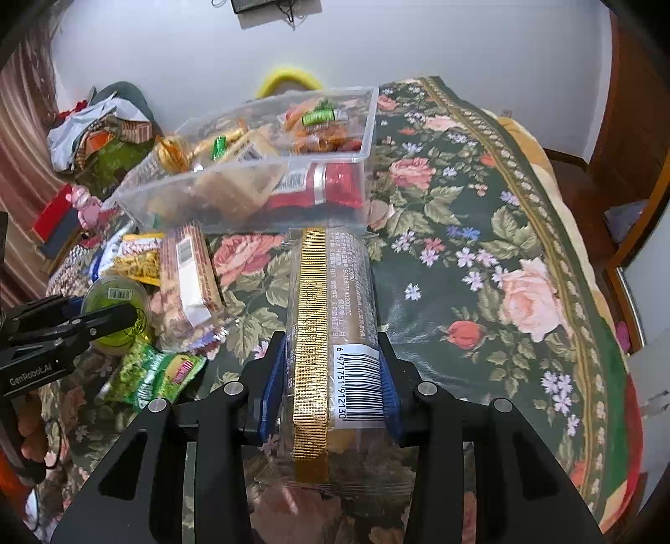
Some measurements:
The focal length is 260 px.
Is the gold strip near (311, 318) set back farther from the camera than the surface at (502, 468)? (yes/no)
Yes.
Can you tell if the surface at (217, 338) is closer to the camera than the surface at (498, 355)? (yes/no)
No.
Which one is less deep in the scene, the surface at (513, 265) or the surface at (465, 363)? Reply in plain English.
The nearer to the camera, of the surface at (513, 265) and the surface at (465, 363), is the surface at (465, 363).
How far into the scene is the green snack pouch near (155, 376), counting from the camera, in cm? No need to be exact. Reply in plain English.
The distance between the lens and the green snack pouch near (155, 376) is 12 cm.
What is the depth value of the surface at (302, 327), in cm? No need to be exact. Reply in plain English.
The z-distance from the camera to the surface at (302, 327) is 10 cm.
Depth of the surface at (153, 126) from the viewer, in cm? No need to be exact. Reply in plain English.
The surface at (153, 126) lies at roughly 110 cm from the camera.
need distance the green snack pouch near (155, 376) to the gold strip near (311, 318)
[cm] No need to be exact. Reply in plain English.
Taking depth into account, the green snack pouch near (155, 376) and the gold strip near (311, 318) are 10 cm apart.
